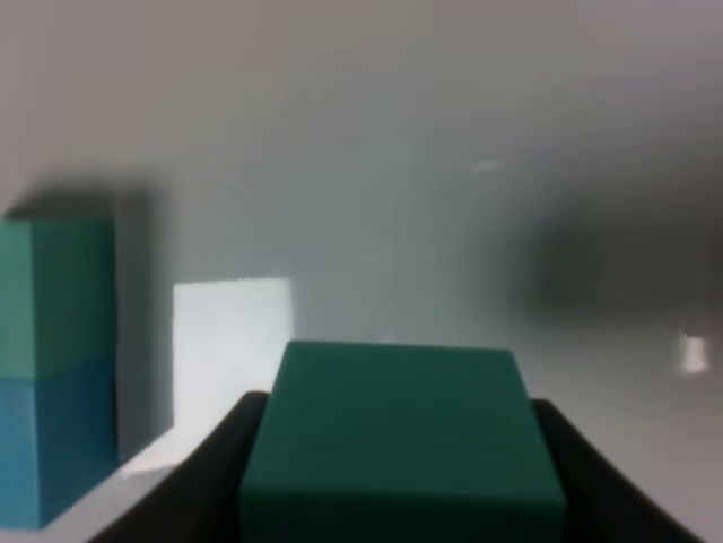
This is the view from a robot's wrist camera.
Q1. What's the range from the camera to the green cube seen at (400, 463)? Tell me briefly.
A1. Maybe 90 mm.

Q2. Which lies at a shorter distance from the camera: the template seen at (55, 372) or the surface at (297, 525)? Answer in a sentence.
A2. That's the surface at (297, 525).

Q3. distance from camera to the surface at (272, 19)? Tell me briefly.
A3. Looks like 202 mm.

Q4. Looking at this photo, what's the depth of the surface at (275, 446)? Tell me briefly.
A4. Roughly 93 mm.

Q5. For the log: distance between the template seen at (55, 372) and the green cube seen at (400, 463)? Tell me briefly.
A5. Looks like 126 mm.

